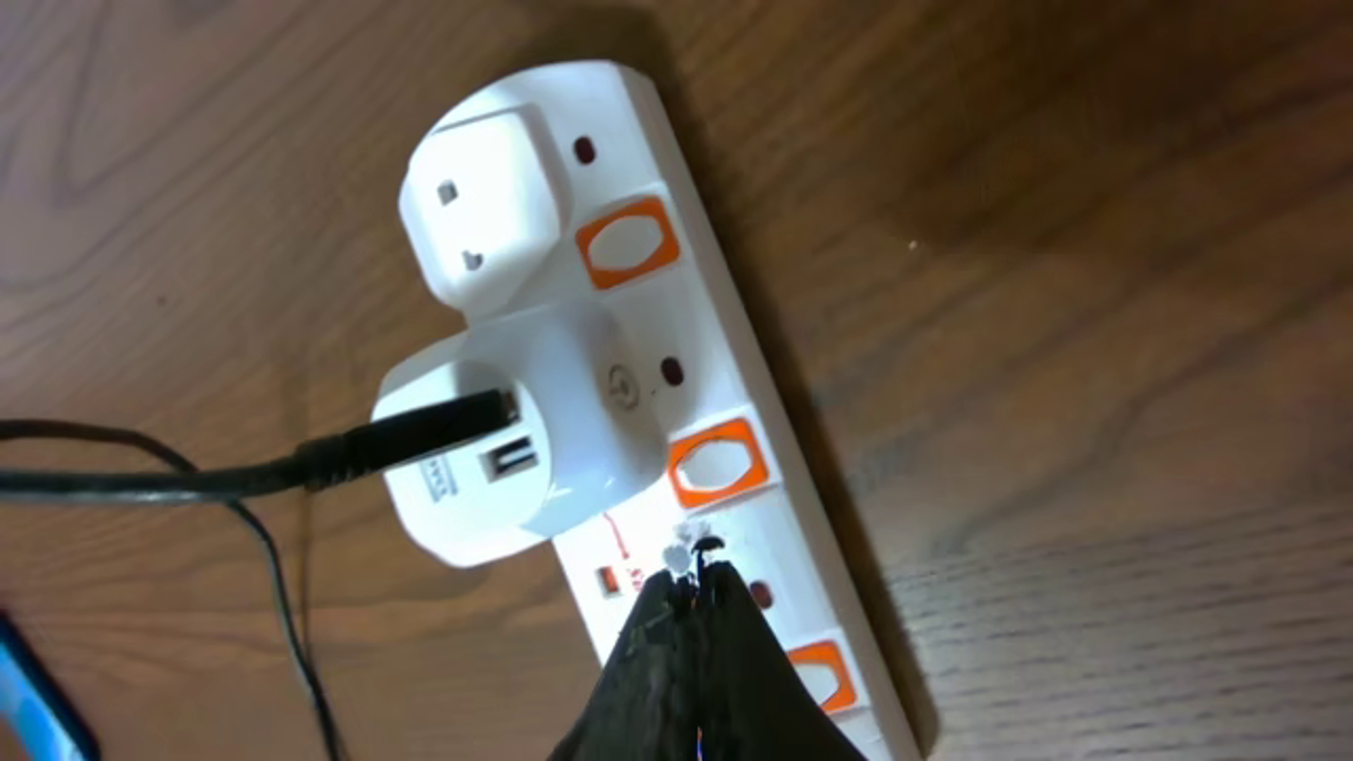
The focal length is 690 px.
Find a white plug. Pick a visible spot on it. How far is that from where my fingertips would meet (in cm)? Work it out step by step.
Where the fingertips would meet: pixel (668, 629), depth ~ 9.5 cm
White plug: pixel (499, 493), depth ~ 14.0 cm
Forward = object depth - fingertip depth = 14.0 - 9.5 = 4.5 cm
Right of the fingertips ~ -3.5 cm
Down from the fingertips ~ -1.1 cm
Straight-line distance = sqrt(forward**2 + right**2 + down**2) = sqrt(4.5**2 + (-3.5)**2 + (-1.1)**2) = 5.8 cm
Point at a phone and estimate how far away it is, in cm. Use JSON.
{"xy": [39, 715], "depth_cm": 44.0}
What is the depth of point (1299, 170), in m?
0.118
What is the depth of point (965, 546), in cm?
15.6
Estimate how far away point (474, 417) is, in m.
0.127
